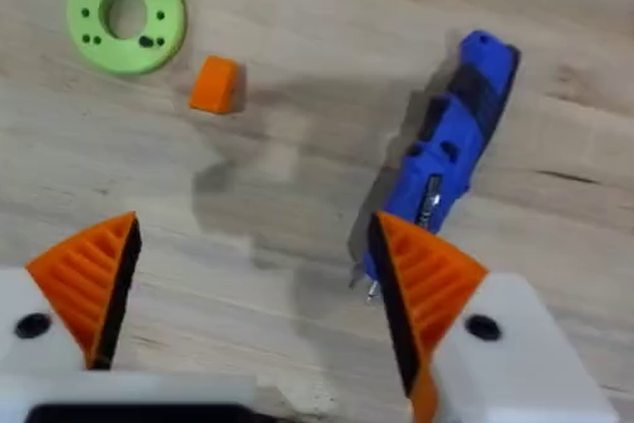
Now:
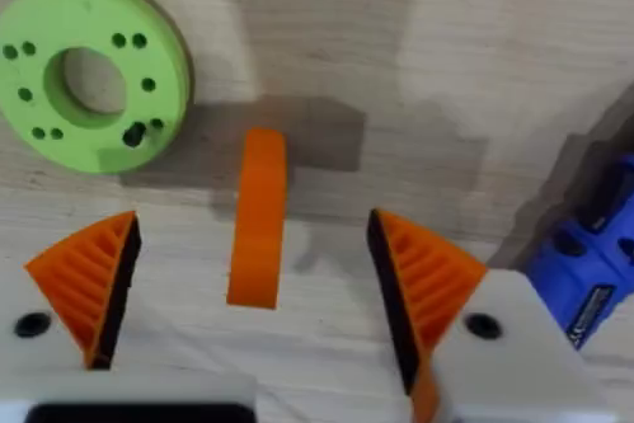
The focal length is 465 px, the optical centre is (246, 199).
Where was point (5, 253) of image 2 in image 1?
[29, 142]
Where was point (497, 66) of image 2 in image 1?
[365, 40]
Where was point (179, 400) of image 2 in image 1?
on the gripper
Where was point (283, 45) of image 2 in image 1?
[242, 12]
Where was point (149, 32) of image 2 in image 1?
out of view
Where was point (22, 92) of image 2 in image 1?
[84, 10]
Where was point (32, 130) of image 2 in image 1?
[83, 35]
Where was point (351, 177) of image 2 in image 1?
[279, 106]
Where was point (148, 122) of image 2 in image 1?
[155, 39]
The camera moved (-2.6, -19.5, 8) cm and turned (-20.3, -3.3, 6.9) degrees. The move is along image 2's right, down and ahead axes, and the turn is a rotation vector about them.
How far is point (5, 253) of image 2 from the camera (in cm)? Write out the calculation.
Same point in image 1: (29, 142)
Lens distortion: small
Without the rotation = (29, 142) rotated by (20.3, 3.3, -6.9) degrees = (25, -8)
Disparity in y = -8 − 253 = -261 px
Pixels from centre = -8 − 199 = -207 px
Depth = (focal length × move down − pixels from centre × move ahead) / disparity = (465 × (-19.5) − (-207) × 8) / (-261) = (-9067.5 − (-1656)) / (-261) = -7411.5 / (-261) = 28.4 cm
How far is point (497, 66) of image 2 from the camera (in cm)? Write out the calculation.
Same point in image 1: (365, 40)
Lens distortion: small
Without the rotation = (365, 40) rotated by (20.3, 3.3, -6.9) degrees = (389, -205)
Disparity in y = -205 − 66 = -271 px
Pixels from centre = -205 − 199 = -404 px
Depth = (focal length × move down − pixels from centre × move ahead) / disparity = (465 × (-19.5) − (-404) × 8) / (-271) = (-9067.5 − (-3232)) / (-271) = -5835.5 / (-271) = 21.5 cm
